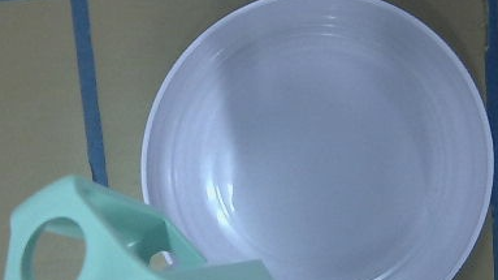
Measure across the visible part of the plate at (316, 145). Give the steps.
Actual size ≈ 20.0 cm
Edge pixels: (190, 45), (466, 256)
Size in the image = sqrt((466 - 190)^2 + (256 - 45)^2) = 347 px
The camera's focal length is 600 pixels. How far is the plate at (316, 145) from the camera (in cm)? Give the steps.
Distance = focal length * actual size / size in the image = 600 * 20.0 / 347 = 34.6 cm
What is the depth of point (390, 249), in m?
0.371
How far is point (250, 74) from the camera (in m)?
0.357
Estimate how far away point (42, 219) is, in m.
0.195
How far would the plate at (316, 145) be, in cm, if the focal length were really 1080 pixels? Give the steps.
Distance = focal length * actual size / size in the image = 1080 * 20.0 / 347 = 62.2 cm
